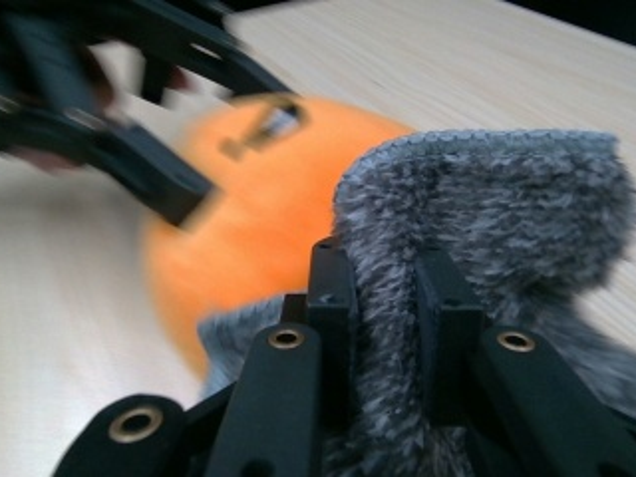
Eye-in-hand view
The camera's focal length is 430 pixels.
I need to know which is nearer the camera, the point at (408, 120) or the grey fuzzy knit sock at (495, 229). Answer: the grey fuzzy knit sock at (495, 229)
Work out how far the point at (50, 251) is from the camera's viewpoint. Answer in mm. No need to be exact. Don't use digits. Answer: two hundred forty-one millimetres
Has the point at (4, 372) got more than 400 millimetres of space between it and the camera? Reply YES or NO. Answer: NO
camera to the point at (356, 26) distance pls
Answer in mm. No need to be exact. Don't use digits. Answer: four hundred sixty-two millimetres
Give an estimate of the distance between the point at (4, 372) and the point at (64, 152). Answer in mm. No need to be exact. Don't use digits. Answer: one hundred twelve millimetres
